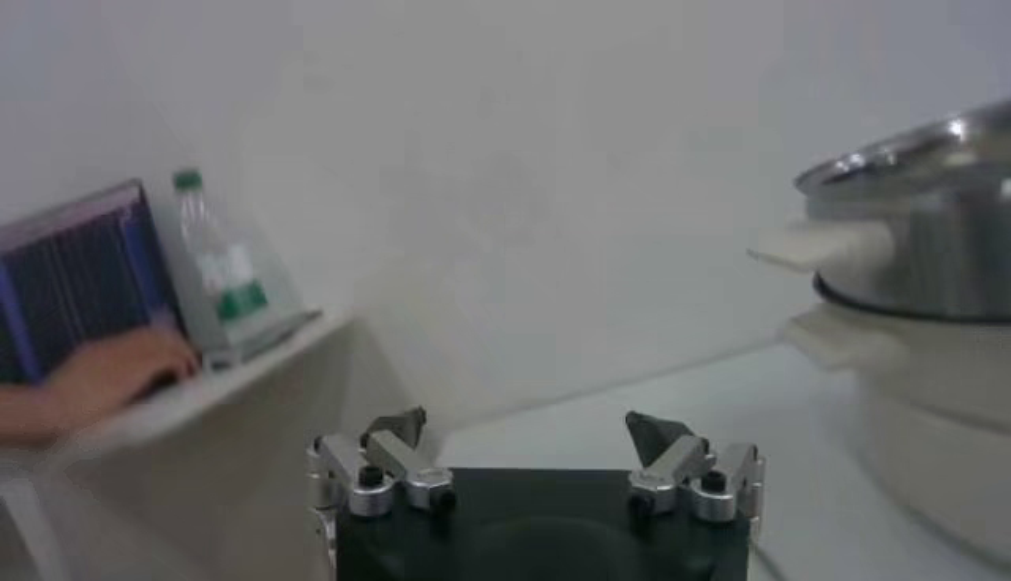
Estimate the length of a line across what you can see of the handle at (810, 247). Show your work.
Real span ≈ 8.0 cm
Edge pixels: (752, 247), (893, 247)
Apparent span = 893 − 752 = 141 px
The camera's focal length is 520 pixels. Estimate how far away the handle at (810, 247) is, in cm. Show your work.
Distance from the camera = focal length × real span / apparent span = 520 × 8.0 / 141 = 29.5 cm
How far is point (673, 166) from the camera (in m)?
0.624
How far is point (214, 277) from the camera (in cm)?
66.8
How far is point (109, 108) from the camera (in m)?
0.731
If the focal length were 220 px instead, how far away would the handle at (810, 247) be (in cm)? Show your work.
Distance from the camera = focal length × real span / apparent span = 220 × 8.0 / 141 = 12.5 cm
